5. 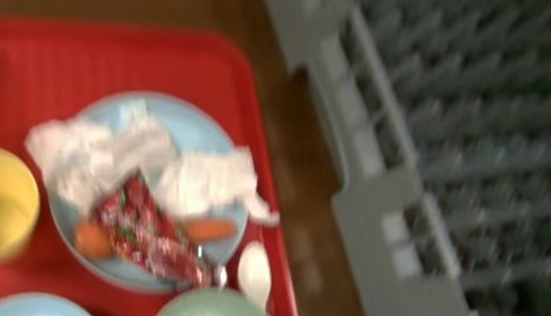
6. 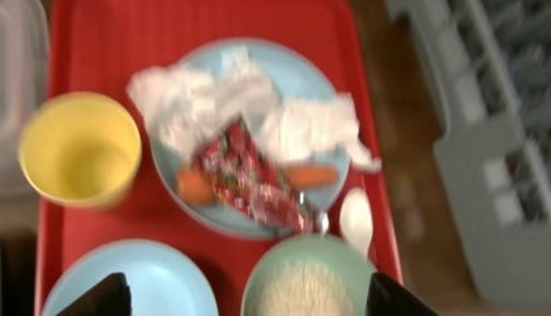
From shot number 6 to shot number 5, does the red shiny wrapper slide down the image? yes
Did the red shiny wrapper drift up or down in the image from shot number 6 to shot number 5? down
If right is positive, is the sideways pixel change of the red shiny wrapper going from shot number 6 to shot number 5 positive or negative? negative
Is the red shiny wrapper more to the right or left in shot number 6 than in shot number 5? right
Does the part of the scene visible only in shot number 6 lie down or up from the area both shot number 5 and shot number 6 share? down
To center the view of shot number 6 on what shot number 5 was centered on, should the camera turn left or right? right
